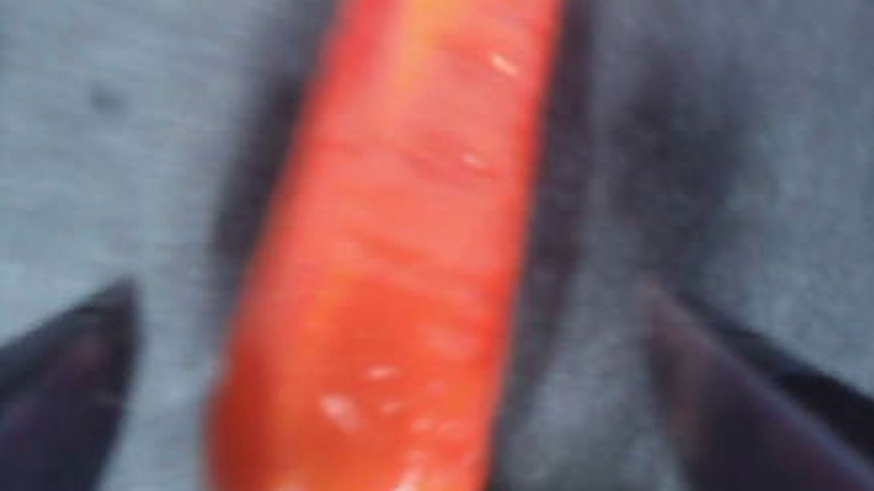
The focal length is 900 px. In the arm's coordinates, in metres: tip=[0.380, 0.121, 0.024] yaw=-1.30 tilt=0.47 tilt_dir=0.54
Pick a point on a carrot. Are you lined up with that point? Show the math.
Carrot: at (407, 171)
Where the gripper would land: (394, 301)
Gap right in the image ≈ 0.004 m
Gap up in the image ≈ 0.019 m
Image right, in the arm's axes = (cos(yaw), sin(yaw)) = (cos(-1.30), sin(-1.30)) = (0.267, -0.964)
Image up, in the arm's axes = (-sin(yaw), cos(yaw)) = (0.964, 0.267)
Move = gap right · image right + gap up · image up = 0.004 · (0.267, -0.964) + 0.019 · (0.964, 0.267) = (0.019, 0.001) m
Goal = tip + move = (0.380, 0.121) + (0.019, 0.001) = (0.399, 0.122) m
Length of the move = √(0.019² + 0.001²) = 0.019 m
Lined up (within 0.02 m)? 0.019 < 0.02, so yes
